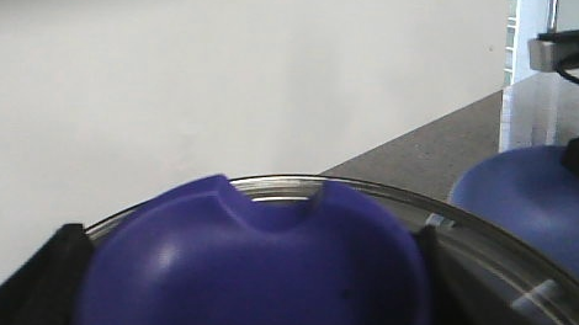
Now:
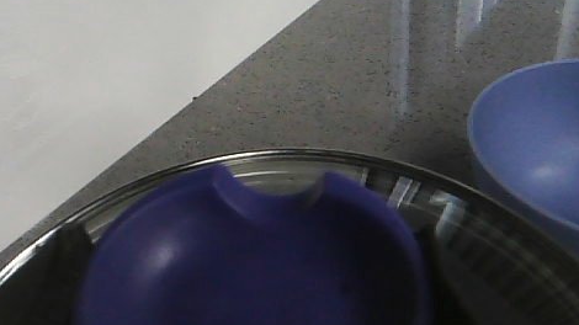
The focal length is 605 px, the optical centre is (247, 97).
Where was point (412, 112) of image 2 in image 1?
hidden
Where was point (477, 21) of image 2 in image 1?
hidden
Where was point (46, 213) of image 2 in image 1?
hidden
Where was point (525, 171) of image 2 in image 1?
hidden
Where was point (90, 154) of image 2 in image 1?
hidden
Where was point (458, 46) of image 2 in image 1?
hidden
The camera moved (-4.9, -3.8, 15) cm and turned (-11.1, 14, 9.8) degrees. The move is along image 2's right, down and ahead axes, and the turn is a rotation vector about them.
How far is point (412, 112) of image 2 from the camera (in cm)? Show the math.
Match in image 1: hidden, so can't triangulate
Depth by eye ≈ 45.8 cm
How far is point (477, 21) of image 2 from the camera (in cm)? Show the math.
Match in image 1: hidden, so can't triangulate
Depth by eye ≈ 55.5 cm
